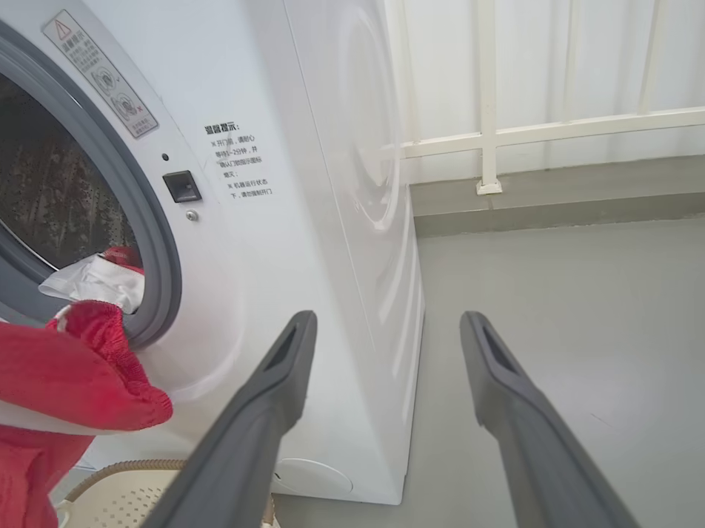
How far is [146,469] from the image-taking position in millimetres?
472

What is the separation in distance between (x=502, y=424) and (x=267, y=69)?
0.702ft

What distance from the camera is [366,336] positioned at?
0.350m

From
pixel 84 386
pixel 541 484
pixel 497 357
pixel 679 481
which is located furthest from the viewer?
pixel 679 481

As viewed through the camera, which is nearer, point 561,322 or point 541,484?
point 541,484

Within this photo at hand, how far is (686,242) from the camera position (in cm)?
84.3

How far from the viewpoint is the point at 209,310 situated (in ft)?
1.145

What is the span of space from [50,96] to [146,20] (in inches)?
4.48

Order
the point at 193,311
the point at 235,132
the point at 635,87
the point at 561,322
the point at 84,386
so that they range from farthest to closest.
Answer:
the point at 635,87 → the point at 561,322 → the point at 193,311 → the point at 84,386 → the point at 235,132

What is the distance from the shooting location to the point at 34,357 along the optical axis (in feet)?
0.889

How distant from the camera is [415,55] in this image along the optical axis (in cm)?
109.8

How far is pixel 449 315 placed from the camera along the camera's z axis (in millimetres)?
814

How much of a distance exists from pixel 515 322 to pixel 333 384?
1.799 ft

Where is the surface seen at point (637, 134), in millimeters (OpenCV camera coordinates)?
(892, -410, 1096)

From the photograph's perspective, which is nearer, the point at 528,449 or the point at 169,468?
the point at 528,449

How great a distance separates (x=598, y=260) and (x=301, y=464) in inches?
33.12

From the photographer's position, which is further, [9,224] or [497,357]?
[9,224]

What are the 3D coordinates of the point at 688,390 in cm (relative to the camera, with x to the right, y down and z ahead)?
(54.3, 20.3, 52.6)

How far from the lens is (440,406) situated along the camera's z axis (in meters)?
0.613

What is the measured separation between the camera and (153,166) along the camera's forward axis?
0.279m

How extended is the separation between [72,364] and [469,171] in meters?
1.204

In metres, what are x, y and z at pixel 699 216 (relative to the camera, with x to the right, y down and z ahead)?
(0.937, -0.133, 0.912)

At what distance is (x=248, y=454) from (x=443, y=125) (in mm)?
1242
